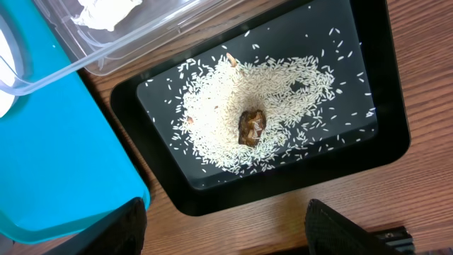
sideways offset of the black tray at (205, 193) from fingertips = Left 1 inch.
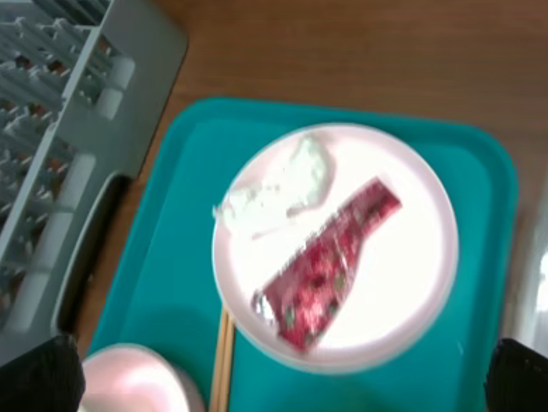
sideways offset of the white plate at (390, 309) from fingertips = Right 3 inches.
